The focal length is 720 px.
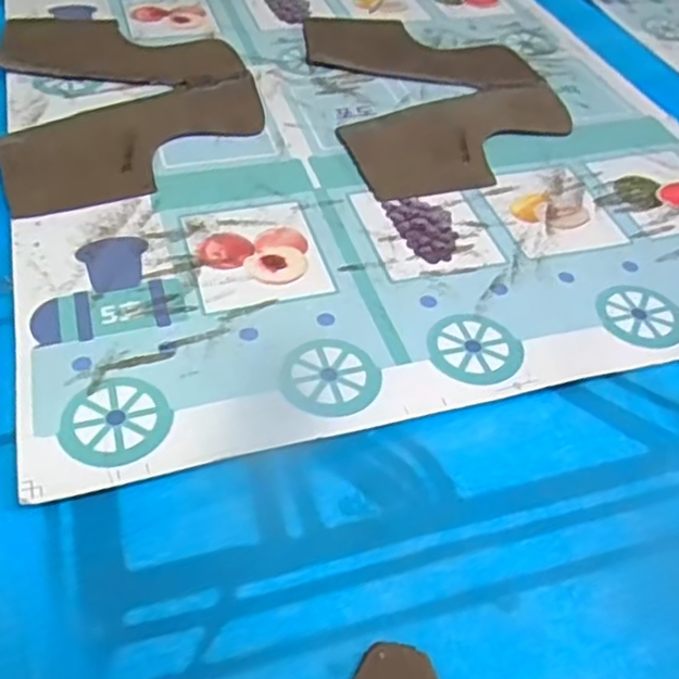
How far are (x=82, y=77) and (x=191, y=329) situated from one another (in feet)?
0.709

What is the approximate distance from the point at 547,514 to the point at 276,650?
4.28 inches

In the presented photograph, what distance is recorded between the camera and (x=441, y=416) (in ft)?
0.931

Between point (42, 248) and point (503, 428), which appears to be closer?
point (503, 428)

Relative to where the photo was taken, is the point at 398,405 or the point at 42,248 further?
the point at 42,248

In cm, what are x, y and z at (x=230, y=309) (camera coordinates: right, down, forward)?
(-4.7, -1.3, 30.9)

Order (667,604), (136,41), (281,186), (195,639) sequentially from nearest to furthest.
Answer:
(195,639) → (667,604) → (281,186) → (136,41)

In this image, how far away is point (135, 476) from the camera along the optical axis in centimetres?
25.1

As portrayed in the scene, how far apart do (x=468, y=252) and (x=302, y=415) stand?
12.9cm

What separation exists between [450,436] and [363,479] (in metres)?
0.040

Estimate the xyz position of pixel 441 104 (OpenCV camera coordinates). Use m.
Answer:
(0.061, -0.141, 0.431)

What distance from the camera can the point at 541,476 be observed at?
0.273 meters

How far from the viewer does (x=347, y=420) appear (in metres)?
0.275

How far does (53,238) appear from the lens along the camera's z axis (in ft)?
1.084

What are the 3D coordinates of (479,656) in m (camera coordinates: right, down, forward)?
(0.044, 0.099, 0.223)

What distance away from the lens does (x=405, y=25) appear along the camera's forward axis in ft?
1.672

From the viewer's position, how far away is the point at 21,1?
0.490 metres

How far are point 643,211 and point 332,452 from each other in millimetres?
227

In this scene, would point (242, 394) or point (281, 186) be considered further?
point (281, 186)

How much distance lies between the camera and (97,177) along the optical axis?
358 mm

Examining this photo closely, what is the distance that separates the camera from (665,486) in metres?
0.274

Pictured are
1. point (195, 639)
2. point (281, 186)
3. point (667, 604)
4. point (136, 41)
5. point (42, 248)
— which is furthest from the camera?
point (136, 41)

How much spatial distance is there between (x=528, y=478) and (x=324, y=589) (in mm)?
90
